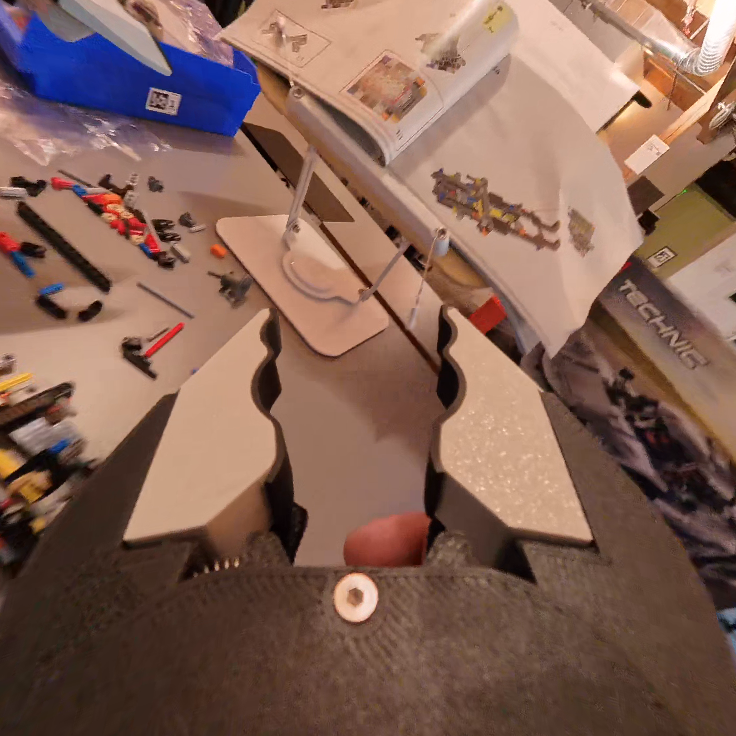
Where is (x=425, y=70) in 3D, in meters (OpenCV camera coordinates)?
(0.052, -0.275, 0.319)

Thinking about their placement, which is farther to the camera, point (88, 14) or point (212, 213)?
point (212, 213)

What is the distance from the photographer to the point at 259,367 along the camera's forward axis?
3.85 inches

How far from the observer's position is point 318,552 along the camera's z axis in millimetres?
294

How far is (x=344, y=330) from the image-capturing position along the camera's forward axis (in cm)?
45.8

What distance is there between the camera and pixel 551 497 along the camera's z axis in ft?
0.228

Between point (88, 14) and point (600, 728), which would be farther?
point (88, 14)

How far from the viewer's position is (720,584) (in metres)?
0.389

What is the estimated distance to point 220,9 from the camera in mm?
894

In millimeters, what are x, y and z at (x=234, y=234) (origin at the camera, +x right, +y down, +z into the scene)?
(-167, -168, 438)

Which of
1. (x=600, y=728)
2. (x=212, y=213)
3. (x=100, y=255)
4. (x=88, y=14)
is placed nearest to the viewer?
(x=600, y=728)

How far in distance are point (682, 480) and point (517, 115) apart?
0.418 meters

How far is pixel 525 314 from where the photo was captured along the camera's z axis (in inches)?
13.74

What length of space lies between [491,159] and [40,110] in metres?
0.474

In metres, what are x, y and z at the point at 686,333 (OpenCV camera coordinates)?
(0.337, -0.039, 0.396)

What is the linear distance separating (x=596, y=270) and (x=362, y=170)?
10.54 inches

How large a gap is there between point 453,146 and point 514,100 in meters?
0.084

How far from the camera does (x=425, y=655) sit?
4.7 cm

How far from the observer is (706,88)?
180.03 inches

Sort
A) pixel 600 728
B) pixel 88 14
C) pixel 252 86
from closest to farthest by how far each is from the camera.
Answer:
pixel 600 728, pixel 88 14, pixel 252 86

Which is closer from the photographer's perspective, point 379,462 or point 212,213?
point 379,462

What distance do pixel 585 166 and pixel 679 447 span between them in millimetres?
311

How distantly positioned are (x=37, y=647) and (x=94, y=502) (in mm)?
21
